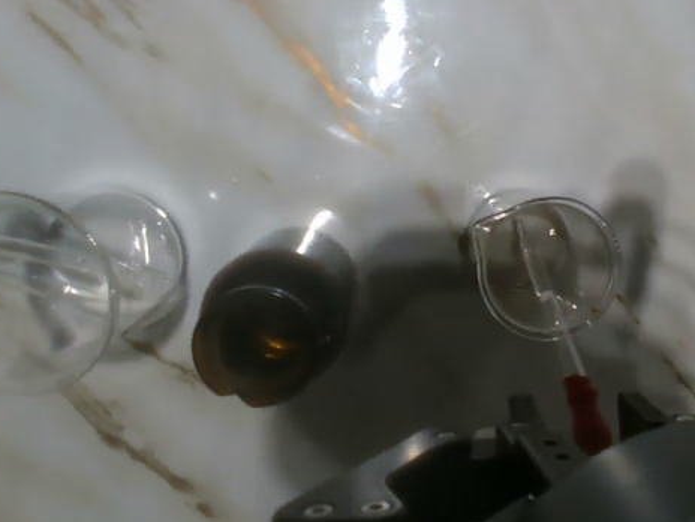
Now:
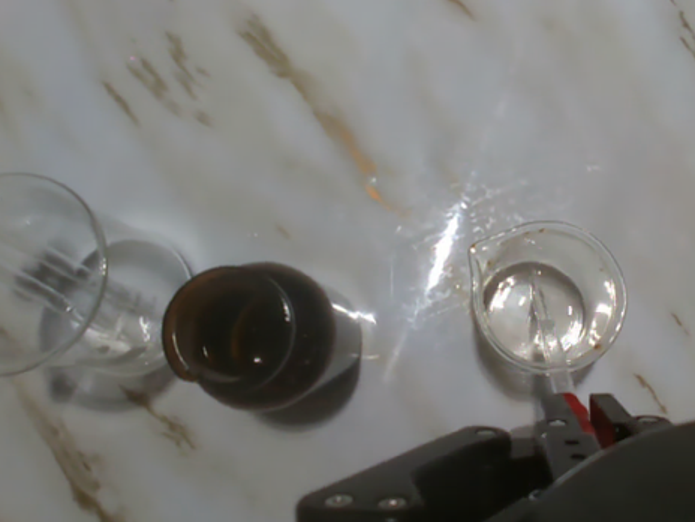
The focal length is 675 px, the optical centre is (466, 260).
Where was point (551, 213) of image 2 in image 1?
[536, 142]
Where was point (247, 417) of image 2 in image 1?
hidden
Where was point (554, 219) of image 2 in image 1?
[539, 148]
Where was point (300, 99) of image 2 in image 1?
[260, 24]
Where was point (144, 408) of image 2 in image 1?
[152, 356]
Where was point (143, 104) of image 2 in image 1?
[82, 37]
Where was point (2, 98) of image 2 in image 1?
out of view
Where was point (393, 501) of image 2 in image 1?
on the gripper
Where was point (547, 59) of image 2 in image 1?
out of view
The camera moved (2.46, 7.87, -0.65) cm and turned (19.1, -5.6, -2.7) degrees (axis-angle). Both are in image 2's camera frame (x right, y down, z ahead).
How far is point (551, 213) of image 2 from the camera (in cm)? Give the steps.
In image 1: (536, 142)
Lens distortion: small
Without the rotation = (536, 142) rotated by (-19.1, 5.6, 2.7) degrees = (604, 374)
Parallax in y = 374 - 213 = 161 px
Pixels from centre = 374 - 260 = 114 px
Depth = (focal length × move down - pixels from centre × move ahead) / parallax = (675 × 7.87 - 114 × (-0.65)) / 161 = (5312.25 - (-74.1)) / 161 = 5386.35 / 161 = 33.5 cm
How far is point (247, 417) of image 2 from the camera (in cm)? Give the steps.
In image 1: hidden, so can't triangulate
Depth by eye ≈ 31.7 cm
